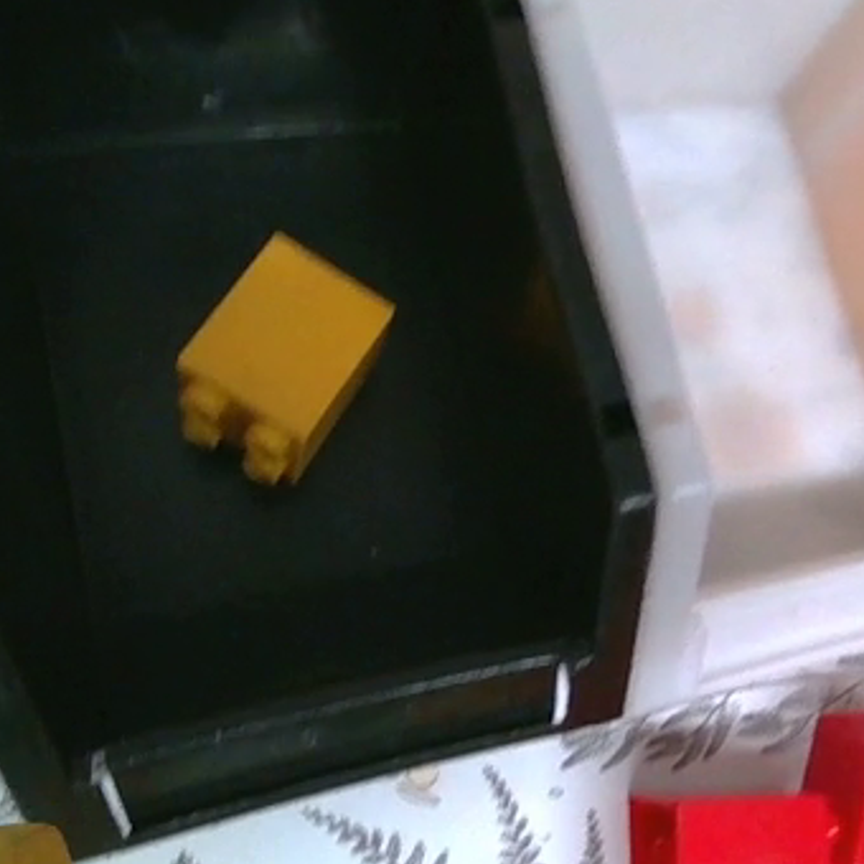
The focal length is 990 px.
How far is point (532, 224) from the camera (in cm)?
19.4
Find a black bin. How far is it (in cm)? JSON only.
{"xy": [123, 87], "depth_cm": 22.7}
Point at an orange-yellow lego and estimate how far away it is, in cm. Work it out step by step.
Pixel: (280, 354)
Edges: (225, 440), (335, 268)
Apparent size = sqrt((335 - 225)**2 + (440 - 268)**2) = 204 px
Real size ~ 4.6 cm
Distance from the camera = focal length * real size / apparent size = 990 * 4.6 / 204 = 22.3 cm
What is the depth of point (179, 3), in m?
0.21
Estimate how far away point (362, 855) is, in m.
0.23
